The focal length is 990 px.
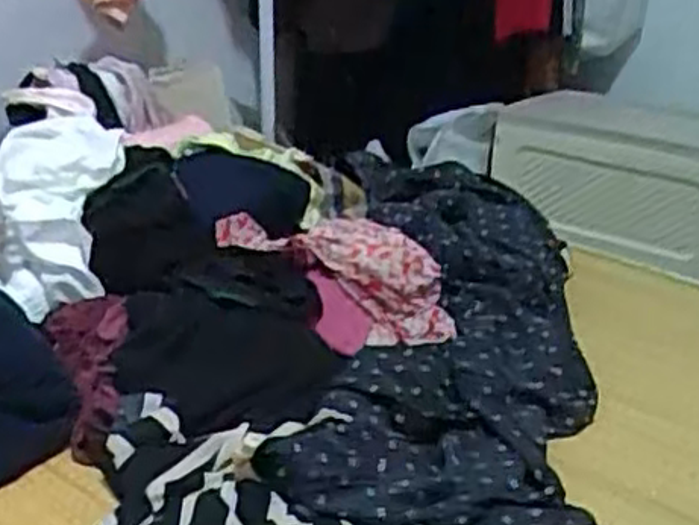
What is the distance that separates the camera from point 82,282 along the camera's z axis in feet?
3.486

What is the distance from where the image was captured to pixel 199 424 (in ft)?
2.752

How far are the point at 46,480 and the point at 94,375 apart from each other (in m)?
0.102

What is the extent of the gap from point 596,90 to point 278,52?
758 millimetres

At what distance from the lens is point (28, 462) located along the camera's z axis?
866 mm

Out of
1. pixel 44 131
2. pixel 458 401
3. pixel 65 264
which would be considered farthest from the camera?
pixel 44 131

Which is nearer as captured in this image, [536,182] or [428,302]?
[428,302]

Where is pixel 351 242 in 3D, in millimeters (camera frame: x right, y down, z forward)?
(2, -22, 1058)

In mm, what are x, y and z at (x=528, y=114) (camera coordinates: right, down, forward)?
(370, -306, 2048)

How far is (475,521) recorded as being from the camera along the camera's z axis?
30.21 inches

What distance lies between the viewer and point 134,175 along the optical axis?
3.714 ft

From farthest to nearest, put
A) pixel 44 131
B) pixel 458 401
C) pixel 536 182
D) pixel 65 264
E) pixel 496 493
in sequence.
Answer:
pixel 536 182 → pixel 44 131 → pixel 65 264 → pixel 458 401 → pixel 496 493

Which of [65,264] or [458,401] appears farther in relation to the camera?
[65,264]

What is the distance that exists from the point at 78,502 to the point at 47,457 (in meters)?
0.072

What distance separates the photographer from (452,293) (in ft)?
3.590

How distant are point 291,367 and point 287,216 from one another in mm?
422

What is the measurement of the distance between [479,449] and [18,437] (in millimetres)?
406

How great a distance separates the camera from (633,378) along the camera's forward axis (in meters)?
1.019

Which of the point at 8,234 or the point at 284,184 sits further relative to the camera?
the point at 284,184

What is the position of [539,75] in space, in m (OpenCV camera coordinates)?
(0.404, -0.399, 2.110)

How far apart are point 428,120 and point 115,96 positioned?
2.583ft

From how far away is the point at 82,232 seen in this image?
1058 mm

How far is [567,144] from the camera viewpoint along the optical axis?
6.339 feet
